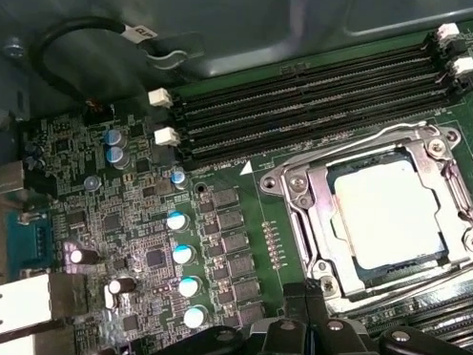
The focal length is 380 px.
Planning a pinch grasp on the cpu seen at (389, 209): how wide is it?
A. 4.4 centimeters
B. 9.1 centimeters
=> A. 4.4 centimeters
